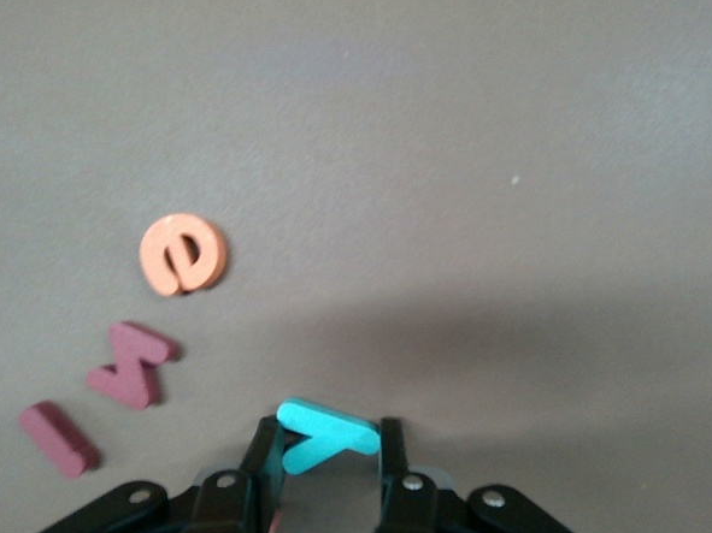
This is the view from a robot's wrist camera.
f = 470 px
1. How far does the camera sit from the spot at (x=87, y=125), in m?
0.161 m
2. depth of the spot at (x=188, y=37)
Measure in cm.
16.0 cm
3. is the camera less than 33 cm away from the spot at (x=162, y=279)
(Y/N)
Y
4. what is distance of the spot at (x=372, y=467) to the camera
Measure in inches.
6.2 in
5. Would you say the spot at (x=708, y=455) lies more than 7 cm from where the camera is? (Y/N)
Y
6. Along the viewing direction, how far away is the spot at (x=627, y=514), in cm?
15.4 cm
